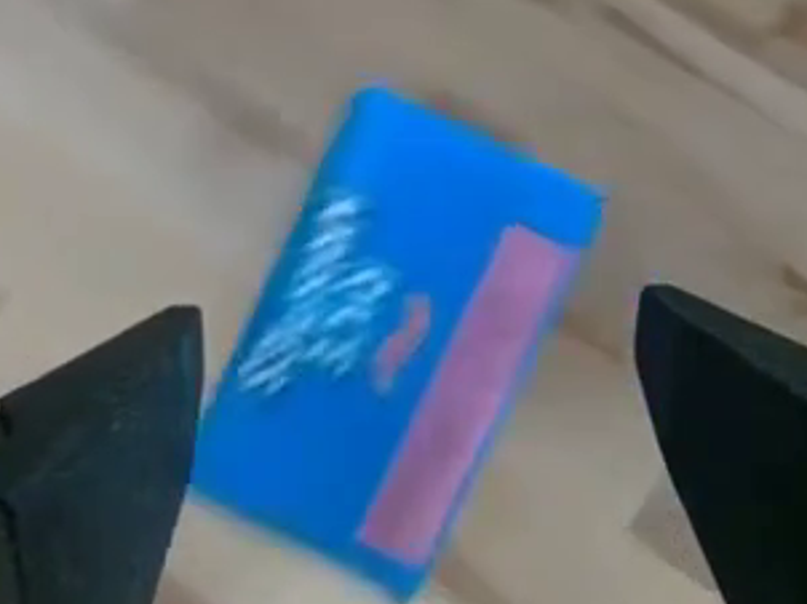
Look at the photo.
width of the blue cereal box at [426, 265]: 0.042 m
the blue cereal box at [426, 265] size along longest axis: 0.068 m
